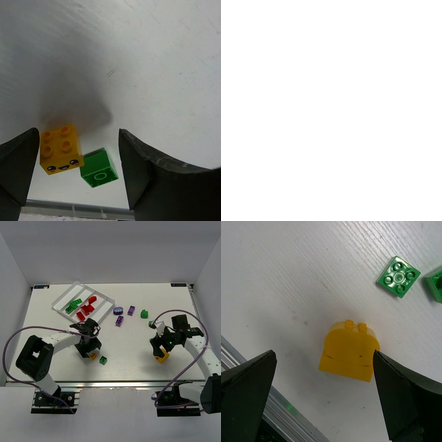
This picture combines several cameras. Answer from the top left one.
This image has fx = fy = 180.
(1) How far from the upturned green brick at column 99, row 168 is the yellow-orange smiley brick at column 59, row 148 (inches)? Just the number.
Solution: 2.1
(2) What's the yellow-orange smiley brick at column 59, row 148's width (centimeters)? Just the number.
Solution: 3.1
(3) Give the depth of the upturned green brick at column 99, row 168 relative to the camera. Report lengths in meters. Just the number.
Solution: 0.177
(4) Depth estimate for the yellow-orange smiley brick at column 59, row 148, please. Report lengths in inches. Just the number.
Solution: 5.7
